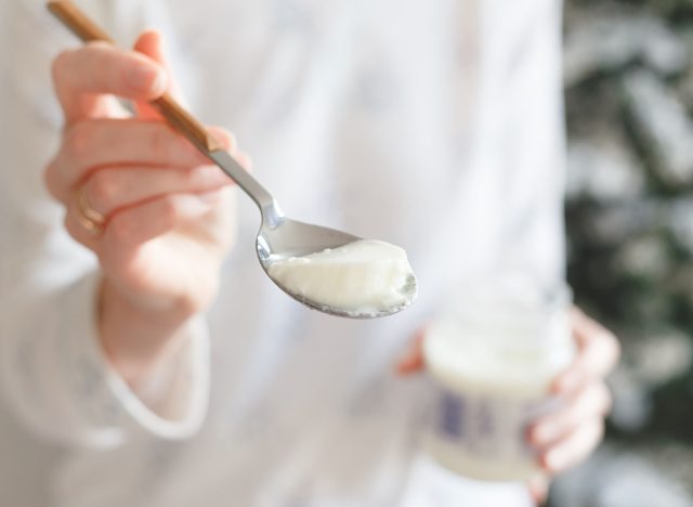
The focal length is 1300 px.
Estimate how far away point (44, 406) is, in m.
0.64
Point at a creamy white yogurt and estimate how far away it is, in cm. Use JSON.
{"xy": [349, 276], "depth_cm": 49.1}
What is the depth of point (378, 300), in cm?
49.0
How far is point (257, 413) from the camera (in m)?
0.71
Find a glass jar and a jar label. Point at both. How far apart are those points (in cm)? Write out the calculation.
Glass jar: pixel (495, 373), depth ≈ 65.2 cm
Jar label: pixel (489, 424), depth ≈ 64.8 cm
Difference in the image plane ≈ 2.5 cm
Depth difference = 65.2 − 64.8 = 0.4 cm
Total distance = √(difference in the image plane² + depth difference²) = √(2.5² + 0.4²) = 2.5 cm
